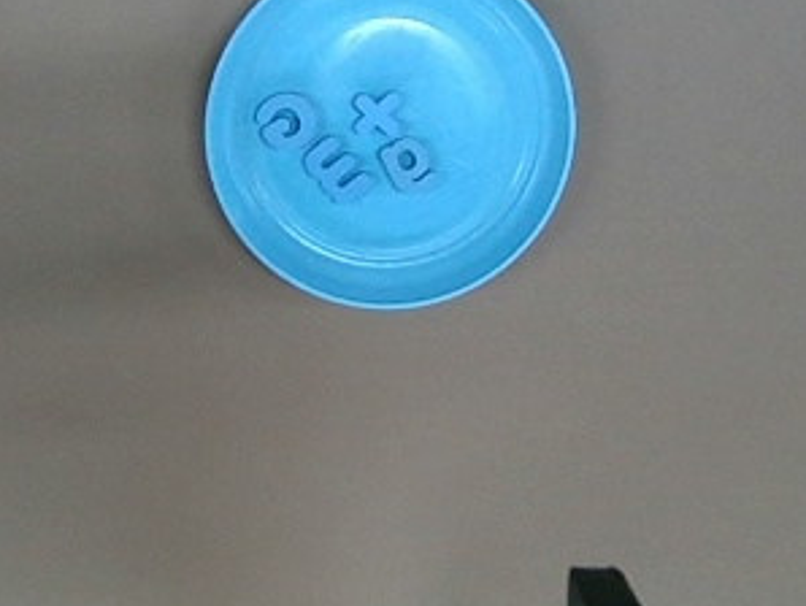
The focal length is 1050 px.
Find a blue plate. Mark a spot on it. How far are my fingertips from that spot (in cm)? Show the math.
Where the fingertips would meet: pixel (259, 588), depth ~ 16.4 cm
Blue plate: pixel (390, 101), depth ~ 57.0 cm
Ahead = object depth - fingertip depth = 57.0 - 16.4 = 40.6 cm
Right of the fingertips ~ 4.5 cm
Down from the fingertips ~ -11.7 cm
Straight-line distance = sqrt(ahead**2 + right**2 + down**2) = sqrt(40.6**2 + 4.5**2 + (-11.7)**2) = 42.5 cm
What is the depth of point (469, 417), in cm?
62.8
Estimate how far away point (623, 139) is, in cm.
58.4
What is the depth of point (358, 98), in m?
0.57
